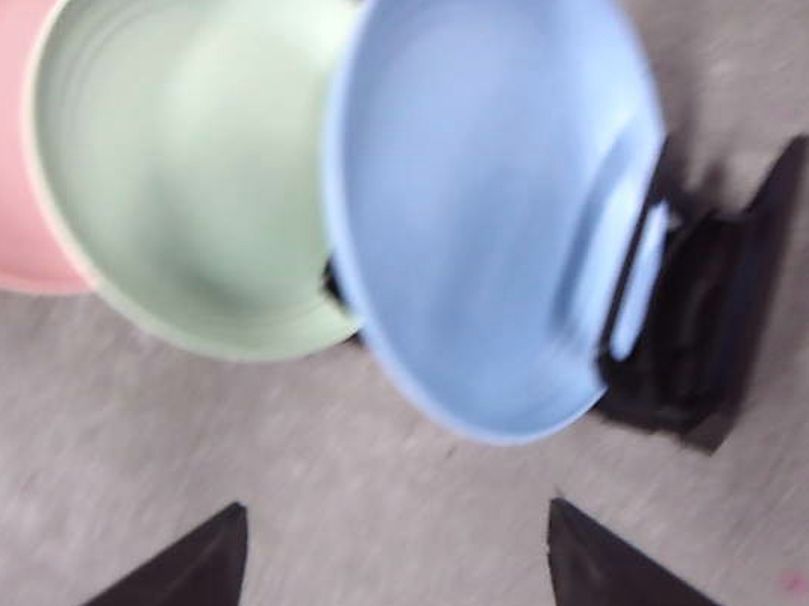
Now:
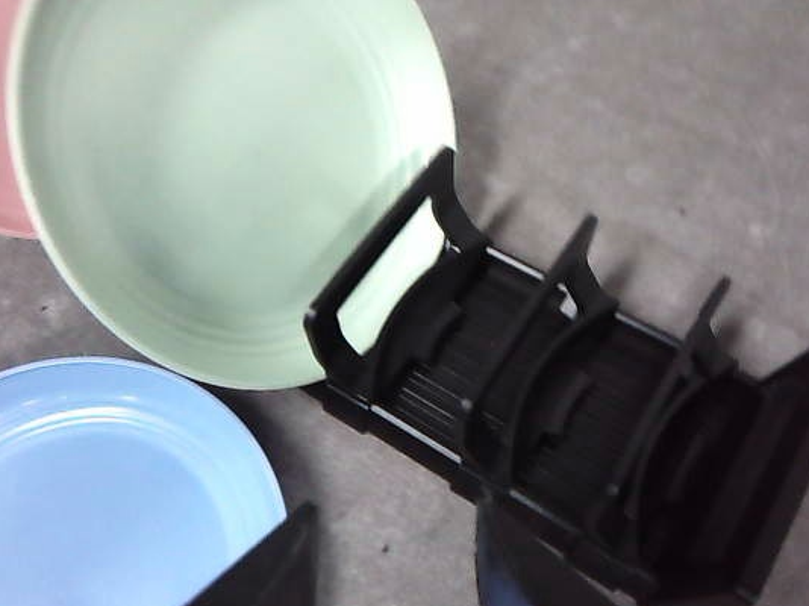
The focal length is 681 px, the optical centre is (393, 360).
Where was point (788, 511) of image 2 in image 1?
[756, 328]
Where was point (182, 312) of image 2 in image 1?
[229, 308]
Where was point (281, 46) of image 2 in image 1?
[239, 59]
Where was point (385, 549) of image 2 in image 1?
[449, 450]
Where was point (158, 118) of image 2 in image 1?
[161, 159]
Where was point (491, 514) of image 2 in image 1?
on the gripper
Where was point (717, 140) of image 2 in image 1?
out of view
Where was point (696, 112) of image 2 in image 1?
out of view
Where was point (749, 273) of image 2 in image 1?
[727, 111]
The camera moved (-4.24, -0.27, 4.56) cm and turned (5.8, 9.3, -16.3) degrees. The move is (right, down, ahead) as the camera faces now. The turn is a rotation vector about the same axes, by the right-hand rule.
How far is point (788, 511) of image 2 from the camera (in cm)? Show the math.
Same point in image 1: (756, 328)
Lens distortion: small
Corrected for the turn = (756, 328) rotated by (-5.8, -9.3, 16.3) degrees = (613, 478)
Shift in x = 613 − 788 = -175 px
Pixels from centre = 613 − 393 = 220 px
Depth = (focal length × move right − pixels from centre × move ahead) / shift = (681 × (-4.24) − 220 × 4.56) / (-175) = (-2887.44 − 1003.2) / (-175) = -3890.64 / (-175) = 22.2 cm
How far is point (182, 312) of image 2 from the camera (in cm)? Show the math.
Same point in image 1: (229, 308)
Lens distortion: small
Corrected for the turn = (229, 308) rotated by (-5.8, -9.3, 16.3) degrees = (122, 313)
Shift in x = 122 − 182 = -60 px
Pixels from centre = 122 − 393 = -271 px
Depth = (focal length × move right − pixels from centre × move ahead) / shift = (681 × (-4.24) − (-271) × 4.56) / (-60) = (-2887.44 − (-1235.76)) / (-60) = -1651.68 / (-60) = 27.5 cm
